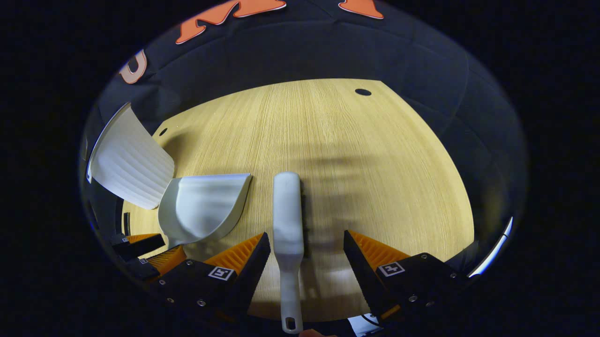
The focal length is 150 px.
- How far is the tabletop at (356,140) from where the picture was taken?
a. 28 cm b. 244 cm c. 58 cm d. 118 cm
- a
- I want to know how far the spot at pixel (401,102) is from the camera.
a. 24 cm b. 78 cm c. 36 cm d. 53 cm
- c
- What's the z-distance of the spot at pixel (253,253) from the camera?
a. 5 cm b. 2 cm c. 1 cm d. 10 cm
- d
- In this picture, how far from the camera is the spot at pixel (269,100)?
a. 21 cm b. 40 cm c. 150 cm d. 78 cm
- b
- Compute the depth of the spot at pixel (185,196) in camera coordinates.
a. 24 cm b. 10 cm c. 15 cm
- a
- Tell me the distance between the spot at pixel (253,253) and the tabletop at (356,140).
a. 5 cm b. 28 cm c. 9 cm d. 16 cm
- b
